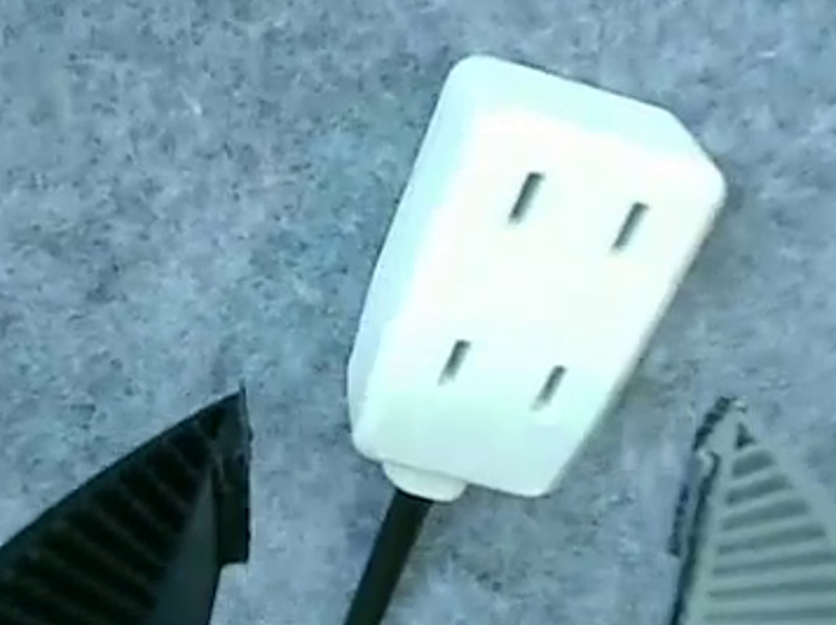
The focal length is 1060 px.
**Question:** What's the depth to the white two-socket outlet block located at (x=560, y=202)?
**Answer:** approx. 11.1 cm

**Question:** Let's figure out how wide the white two-socket outlet block located at (x=560, y=202) is.
**Answer:** approx. 3.2 cm

**Question:** How far does the white two-socket outlet block located at (x=560, y=202) extend at its longest?
**Answer:** approx. 5.4 cm

